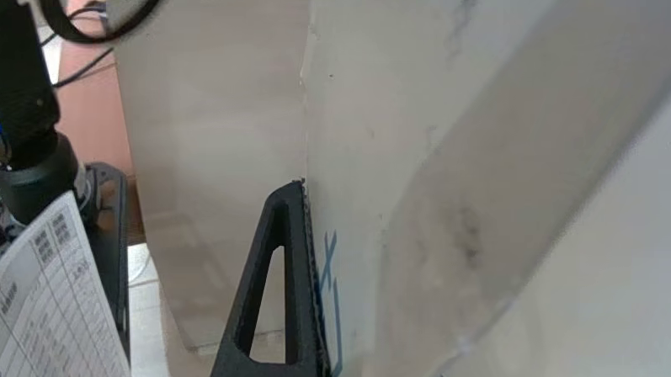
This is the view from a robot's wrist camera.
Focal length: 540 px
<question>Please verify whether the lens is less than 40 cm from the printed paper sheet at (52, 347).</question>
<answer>Yes</answer>
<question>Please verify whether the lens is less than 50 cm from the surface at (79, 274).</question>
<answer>Yes</answer>
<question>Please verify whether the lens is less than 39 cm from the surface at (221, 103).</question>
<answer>No</answer>
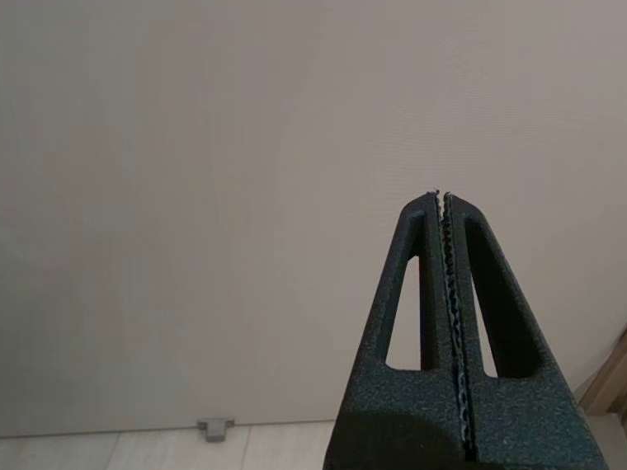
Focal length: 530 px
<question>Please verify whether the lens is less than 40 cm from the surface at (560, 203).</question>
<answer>No</answer>
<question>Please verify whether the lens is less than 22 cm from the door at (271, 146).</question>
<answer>No</answer>
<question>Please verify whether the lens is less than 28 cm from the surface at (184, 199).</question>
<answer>No</answer>
